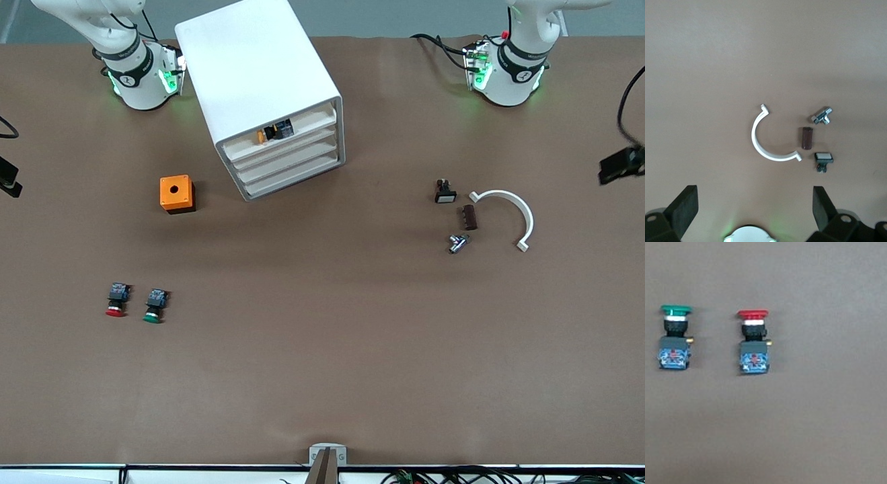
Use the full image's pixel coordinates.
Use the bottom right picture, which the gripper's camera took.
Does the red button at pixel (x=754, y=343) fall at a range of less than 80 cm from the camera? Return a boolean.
True
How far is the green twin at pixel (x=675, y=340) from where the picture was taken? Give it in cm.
56.7 cm
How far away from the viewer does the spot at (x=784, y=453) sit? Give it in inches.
23.7 in
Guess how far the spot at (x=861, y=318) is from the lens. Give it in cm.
59.2 cm
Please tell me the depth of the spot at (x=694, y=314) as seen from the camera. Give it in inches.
23.3 in
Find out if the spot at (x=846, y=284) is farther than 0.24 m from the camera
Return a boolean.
True
